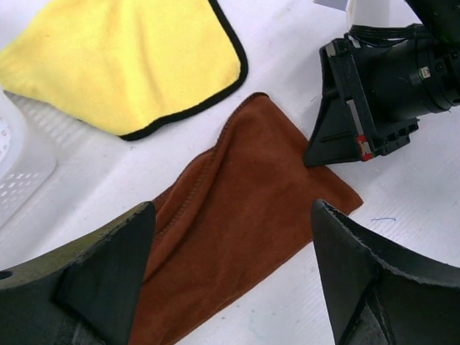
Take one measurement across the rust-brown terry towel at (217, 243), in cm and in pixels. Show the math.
Physical size: about 12.8 cm
Edges: (168, 189), (255, 284)
Size in pixels = sqrt((255 - 168)^2 + (284 - 189)^2) = 129 px
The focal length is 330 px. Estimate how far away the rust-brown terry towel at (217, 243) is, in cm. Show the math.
Distance from the camera = focal length * physical size / size in pixels = 330 * 12.8 / 129 = 32.7 cm
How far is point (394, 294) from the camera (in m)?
0.067
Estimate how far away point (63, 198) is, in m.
0.356
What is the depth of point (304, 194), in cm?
32.6
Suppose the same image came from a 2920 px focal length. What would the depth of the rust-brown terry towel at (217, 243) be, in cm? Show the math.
Distance from the camera = focal length * physical size / size in pixels = 2920 * 12.8 / 129 = 289.7 cm
